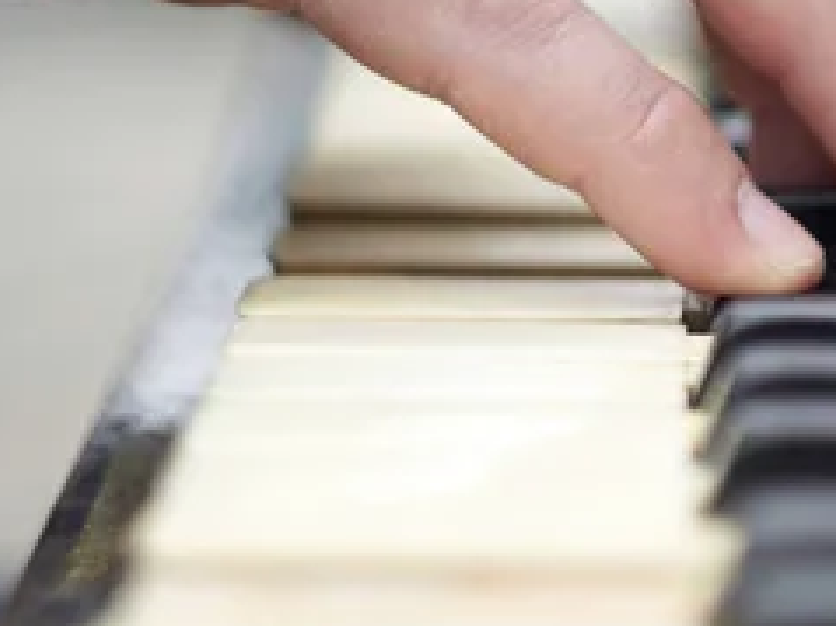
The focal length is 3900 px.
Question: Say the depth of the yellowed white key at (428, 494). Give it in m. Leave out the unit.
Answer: 0.351

